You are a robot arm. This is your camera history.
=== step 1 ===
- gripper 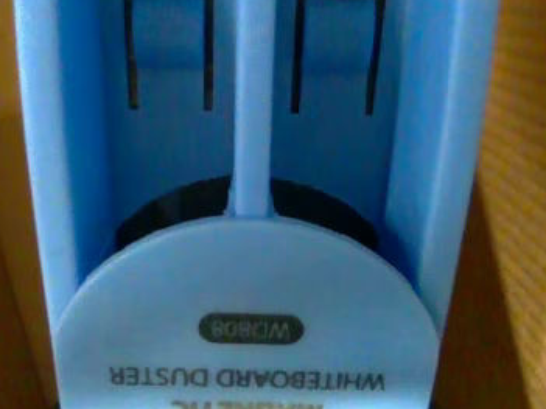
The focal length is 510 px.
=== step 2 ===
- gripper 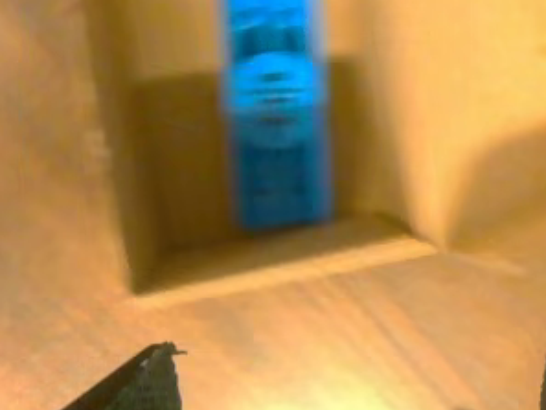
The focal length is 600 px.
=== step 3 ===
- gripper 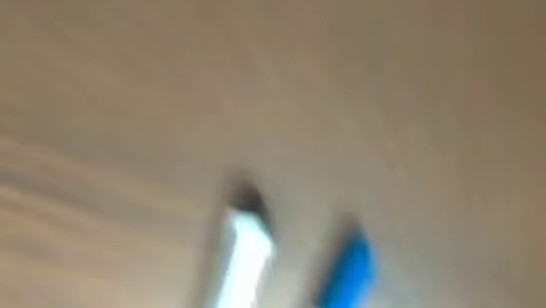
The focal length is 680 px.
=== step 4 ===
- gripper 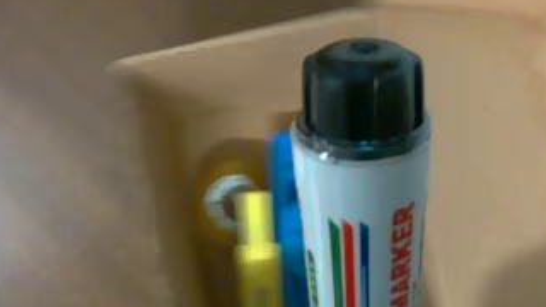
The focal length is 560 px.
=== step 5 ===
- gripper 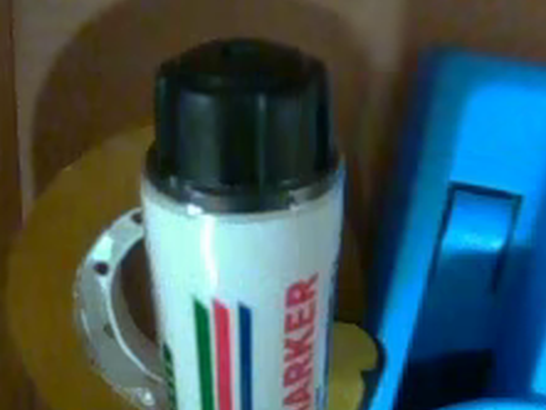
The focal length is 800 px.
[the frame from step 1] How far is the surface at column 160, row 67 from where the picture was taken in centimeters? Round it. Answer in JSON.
{"result_cm": 7}
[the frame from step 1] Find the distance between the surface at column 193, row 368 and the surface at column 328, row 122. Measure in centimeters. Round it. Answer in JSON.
{"result_cm": 4}
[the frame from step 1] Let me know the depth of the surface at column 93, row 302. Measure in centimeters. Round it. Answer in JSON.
{"result_cm": 6}
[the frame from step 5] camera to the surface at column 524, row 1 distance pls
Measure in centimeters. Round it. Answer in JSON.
{"result_cm": 13}
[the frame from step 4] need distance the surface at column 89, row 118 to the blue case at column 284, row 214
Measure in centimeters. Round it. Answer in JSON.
{"result_cm": 16}
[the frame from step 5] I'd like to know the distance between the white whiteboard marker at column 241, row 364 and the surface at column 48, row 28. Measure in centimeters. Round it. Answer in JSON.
{"result_cm": 8}
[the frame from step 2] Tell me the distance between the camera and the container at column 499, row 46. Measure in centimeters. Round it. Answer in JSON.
{"result_cm": 31}
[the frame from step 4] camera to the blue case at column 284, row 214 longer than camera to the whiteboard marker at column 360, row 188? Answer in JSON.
{"result": true}
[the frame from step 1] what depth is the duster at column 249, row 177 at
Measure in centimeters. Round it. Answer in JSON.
{"result_cm": 6}
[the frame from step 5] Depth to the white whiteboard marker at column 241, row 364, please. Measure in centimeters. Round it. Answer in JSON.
{"result_cm": 7}
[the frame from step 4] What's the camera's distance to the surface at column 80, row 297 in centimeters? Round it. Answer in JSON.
{"result_cm": 39}
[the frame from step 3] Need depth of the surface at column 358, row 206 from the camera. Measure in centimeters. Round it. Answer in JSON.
{"result_cm": 32}
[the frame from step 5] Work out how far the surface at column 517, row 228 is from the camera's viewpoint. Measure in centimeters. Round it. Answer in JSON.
{"result_cm": 12}
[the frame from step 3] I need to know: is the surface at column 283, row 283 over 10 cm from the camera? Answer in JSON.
{"result": true}
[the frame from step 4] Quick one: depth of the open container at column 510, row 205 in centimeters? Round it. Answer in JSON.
{"result_cm": 30}
